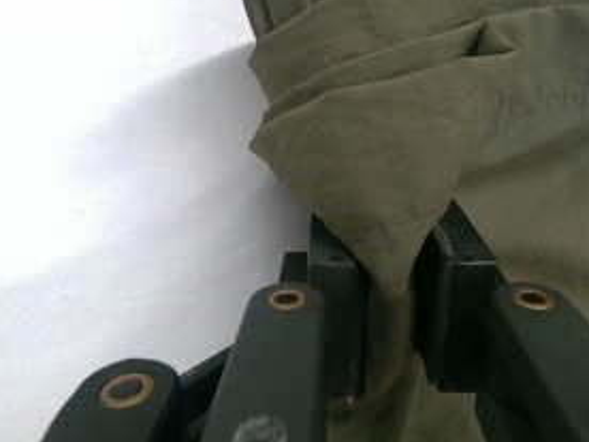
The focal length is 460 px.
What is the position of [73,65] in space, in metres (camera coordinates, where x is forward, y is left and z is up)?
(0.121, 0.055, 0.039)

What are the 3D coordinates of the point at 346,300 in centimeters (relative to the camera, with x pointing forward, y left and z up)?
(7.9, -0.9, -1.4)

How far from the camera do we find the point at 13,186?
0.345ft

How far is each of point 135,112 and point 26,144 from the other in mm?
26

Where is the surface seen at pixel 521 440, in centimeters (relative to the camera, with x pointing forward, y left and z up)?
(6.3, -3.2, -3.1)

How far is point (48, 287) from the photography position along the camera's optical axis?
10.0cm

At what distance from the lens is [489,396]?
0.072m

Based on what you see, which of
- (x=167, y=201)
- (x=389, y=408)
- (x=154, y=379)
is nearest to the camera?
(x=154, y=379)

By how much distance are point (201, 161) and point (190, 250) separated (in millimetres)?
25

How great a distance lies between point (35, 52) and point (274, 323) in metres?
0.097

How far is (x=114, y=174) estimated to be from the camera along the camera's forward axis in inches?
4.46

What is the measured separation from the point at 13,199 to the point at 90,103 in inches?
1.17

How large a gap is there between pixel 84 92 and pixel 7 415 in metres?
0.074

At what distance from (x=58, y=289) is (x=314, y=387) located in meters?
0.068

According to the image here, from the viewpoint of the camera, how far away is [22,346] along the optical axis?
3.71 inches

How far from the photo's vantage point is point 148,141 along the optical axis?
119 mm

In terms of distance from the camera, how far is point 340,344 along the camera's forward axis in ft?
0.266

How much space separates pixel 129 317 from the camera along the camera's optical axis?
102 millimetres

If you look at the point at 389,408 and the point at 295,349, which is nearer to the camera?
the point at 295,349

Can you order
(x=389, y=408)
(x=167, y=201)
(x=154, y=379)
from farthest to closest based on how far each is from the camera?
(x=167, y=201), (x=389, y=408), (x=154, y=379)

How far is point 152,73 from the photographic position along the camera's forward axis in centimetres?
12.8

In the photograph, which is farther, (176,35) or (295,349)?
(176,35)

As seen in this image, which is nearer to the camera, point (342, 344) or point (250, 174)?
point (342, 344)
